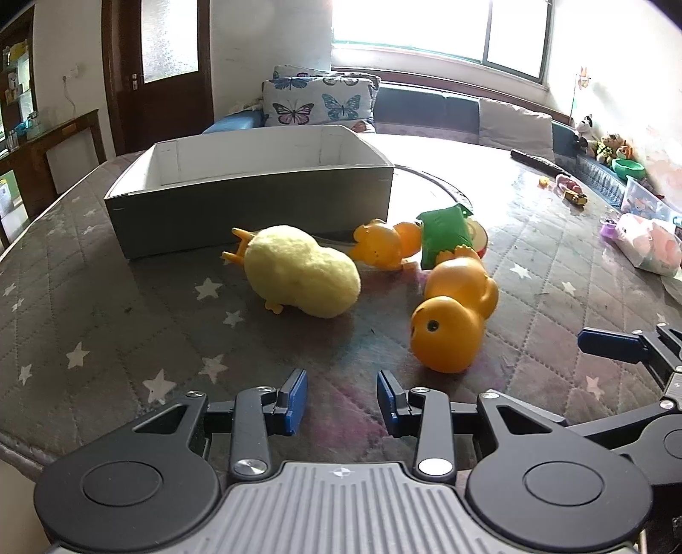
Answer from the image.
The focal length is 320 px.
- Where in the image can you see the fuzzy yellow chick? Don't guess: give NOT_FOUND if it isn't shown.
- [301, 273]
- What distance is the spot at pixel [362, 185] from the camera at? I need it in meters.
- Around 0.280 metres.
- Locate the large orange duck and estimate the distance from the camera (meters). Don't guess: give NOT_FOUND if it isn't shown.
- [452, 324], 0.181 metres
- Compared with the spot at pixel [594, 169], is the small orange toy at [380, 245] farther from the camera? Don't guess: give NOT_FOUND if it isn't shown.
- No.
